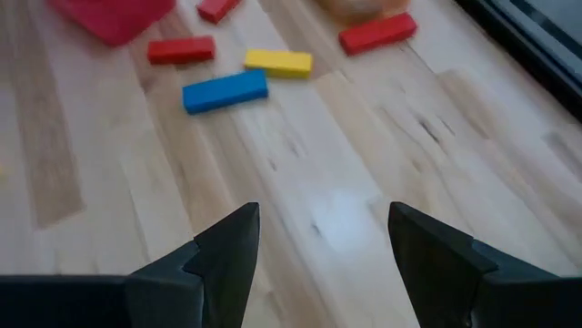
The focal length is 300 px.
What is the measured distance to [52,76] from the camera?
13.45 inches

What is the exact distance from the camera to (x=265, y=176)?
0.951 ft

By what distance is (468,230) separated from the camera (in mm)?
266

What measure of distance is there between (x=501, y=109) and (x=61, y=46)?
0.521 meters

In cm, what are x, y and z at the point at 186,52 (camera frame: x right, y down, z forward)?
(-12.3, -13.0, 33.4)

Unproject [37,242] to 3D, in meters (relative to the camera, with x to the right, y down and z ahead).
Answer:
(-0.236, 0.070, 0.268)

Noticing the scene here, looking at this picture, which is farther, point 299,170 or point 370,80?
point 370,80

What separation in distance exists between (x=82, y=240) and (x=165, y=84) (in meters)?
0.181

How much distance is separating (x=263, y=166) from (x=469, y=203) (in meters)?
0.200

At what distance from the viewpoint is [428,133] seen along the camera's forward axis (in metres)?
0.305

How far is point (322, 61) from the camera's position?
34.4 centimetres

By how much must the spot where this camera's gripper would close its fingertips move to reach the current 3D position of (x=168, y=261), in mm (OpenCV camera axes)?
(-38, 3, -44)

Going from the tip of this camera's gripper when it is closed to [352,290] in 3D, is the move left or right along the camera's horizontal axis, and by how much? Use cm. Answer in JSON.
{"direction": "right", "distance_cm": 3.9}

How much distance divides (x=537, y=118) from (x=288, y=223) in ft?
0.937

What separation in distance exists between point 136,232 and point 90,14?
0.812ft

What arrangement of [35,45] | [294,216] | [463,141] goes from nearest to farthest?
[294,216], [463,141], [35,45]

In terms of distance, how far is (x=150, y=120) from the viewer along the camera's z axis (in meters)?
0.317

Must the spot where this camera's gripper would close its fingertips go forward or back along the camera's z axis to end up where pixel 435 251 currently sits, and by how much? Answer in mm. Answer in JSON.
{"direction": "back", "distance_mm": 35}

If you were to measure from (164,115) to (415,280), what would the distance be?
1.005 ft

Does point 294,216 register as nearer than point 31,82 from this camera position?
Yes

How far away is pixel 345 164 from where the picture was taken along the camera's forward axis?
29.3cm

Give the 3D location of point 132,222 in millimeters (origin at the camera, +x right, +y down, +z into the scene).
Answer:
(-152, 53, 274)

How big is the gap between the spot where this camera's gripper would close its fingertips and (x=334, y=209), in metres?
0.171

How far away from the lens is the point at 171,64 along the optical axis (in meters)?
0.346

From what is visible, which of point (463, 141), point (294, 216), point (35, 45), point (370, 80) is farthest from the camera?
point (35, 45)

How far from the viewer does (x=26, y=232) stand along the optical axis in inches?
10.68

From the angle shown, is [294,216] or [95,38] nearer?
[294,216]
